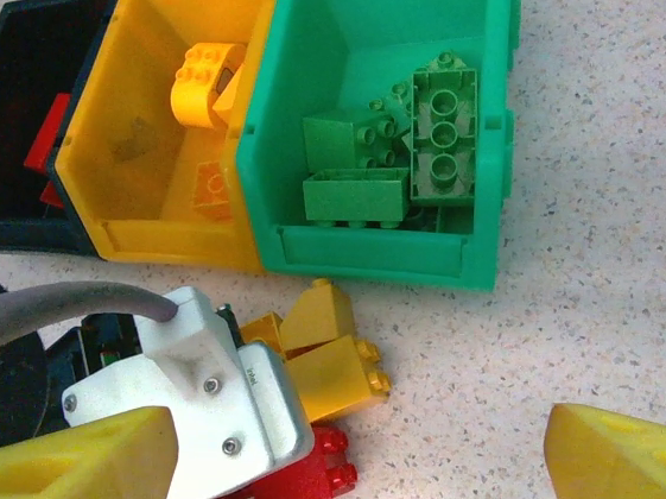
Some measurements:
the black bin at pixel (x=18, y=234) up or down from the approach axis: Down
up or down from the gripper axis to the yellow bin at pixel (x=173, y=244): Down
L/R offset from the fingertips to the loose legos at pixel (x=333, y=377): Left: 1.1 centimeters
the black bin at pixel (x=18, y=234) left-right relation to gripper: Left
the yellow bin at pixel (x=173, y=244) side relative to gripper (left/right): Left
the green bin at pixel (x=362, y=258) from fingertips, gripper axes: Right: 0.3 centimeters; down: 3.0 centimeters; forward: 13.7 centimeters
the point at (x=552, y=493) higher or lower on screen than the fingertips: Lower
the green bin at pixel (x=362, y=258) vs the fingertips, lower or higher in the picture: Higher
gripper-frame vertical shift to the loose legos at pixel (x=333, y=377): Down: 7.8 centimeters
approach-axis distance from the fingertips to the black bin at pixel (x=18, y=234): 22.5 centimeters
